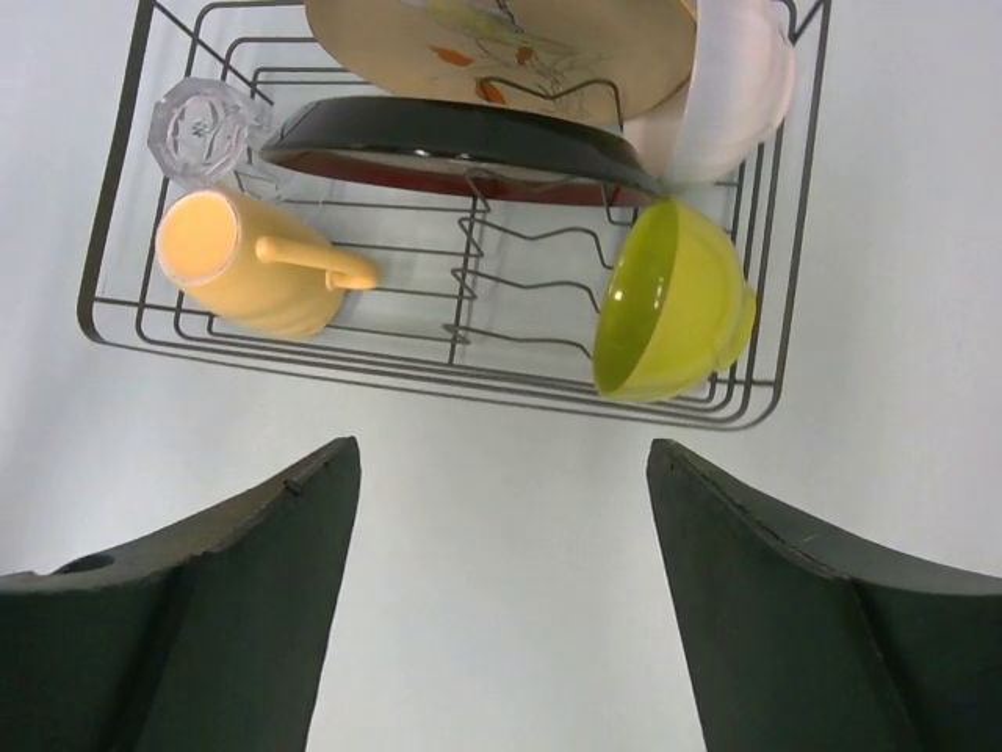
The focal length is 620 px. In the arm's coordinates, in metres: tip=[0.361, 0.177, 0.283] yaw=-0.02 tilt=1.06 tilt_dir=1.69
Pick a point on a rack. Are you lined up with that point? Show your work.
Rack: pixel (410, 381)
Where the gripper would land, going straight down: (600, 454)
Error right in the picture ≈ -0.133 m
Error up in the picture ≈ 0.052 m
Picture right, in the arm's axes = (cos(yaw), sin(yaw)) = (cos(-0.02), sin(-0.02)) = (1.000, -0.020)
Picture up, in the arm's axes = (-sin(yaw), cos(yaw)) = (0.020, 1.000)
Move = error right × picture right + error up × picture up = -0.133 × (1.000, -0.020) + 0.052 × (0.020, 1.000) = (-0.132, 0.055) m
New position = tip + move = (0.361, 0.177) + (-0.132, 0.055) = (0.229, 0.232) m
Length of the move = √((-0.132)² + 0.055²) = 0.143 m
Lined up (within 0.02 m)? 0.143 ≥ 0.02, so no
